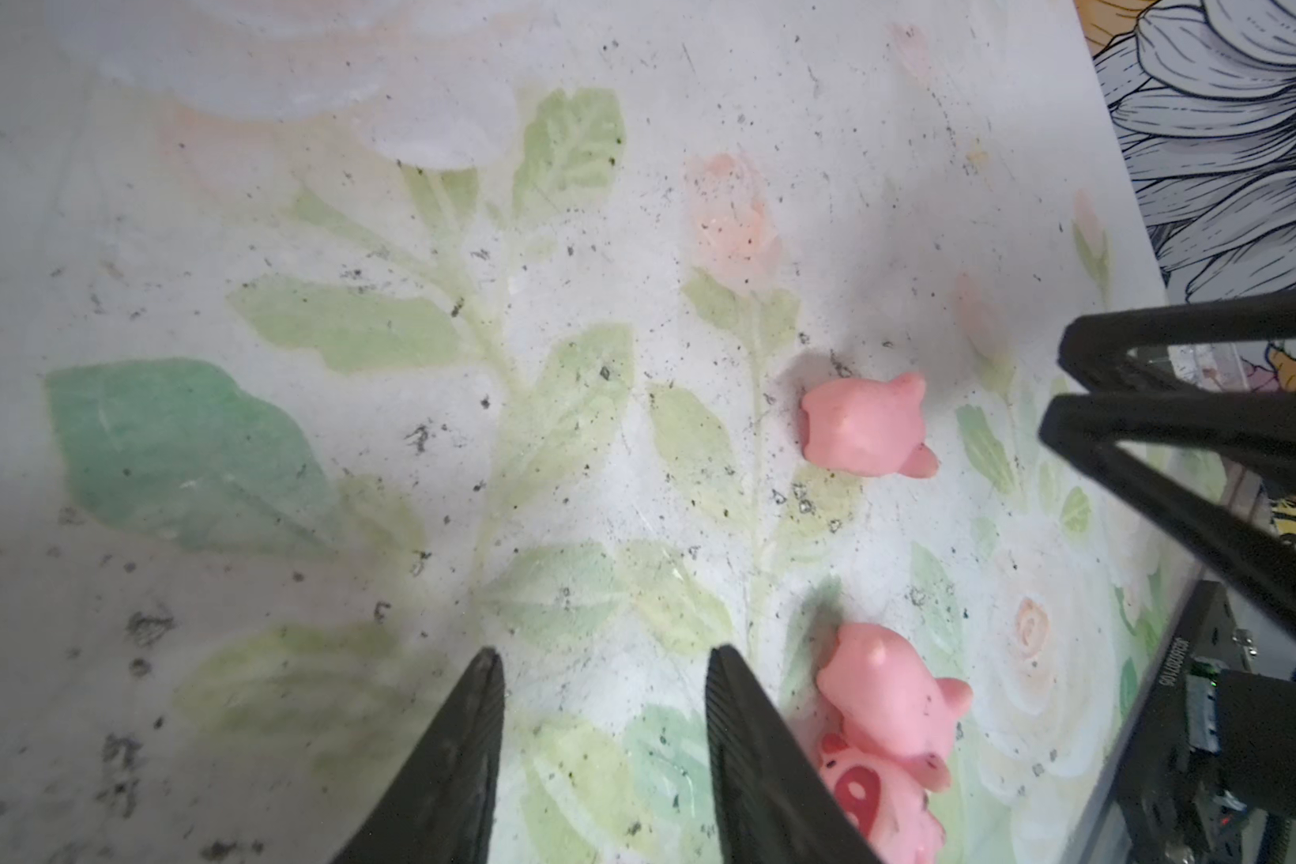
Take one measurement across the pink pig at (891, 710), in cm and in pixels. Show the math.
Actual size: about 3.0 cm
Endpoints: (868, 752), (921, 660)
Size in pixels = sqrt((921 - 868)^2 + (752 - 660)^2) = 106 px
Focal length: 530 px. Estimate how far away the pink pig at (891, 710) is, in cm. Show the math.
Distance = focal length * actual size / size in pixels = 530 * 3.0 / 106 = 15.0 cm
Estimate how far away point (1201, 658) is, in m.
0.310
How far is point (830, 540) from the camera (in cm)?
18.5
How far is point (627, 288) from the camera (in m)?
0.158
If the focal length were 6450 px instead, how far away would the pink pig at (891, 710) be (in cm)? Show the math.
Distance = focal length * actual size / size in pixels = 6450 * 3.0 / 106 = 182.5 cm
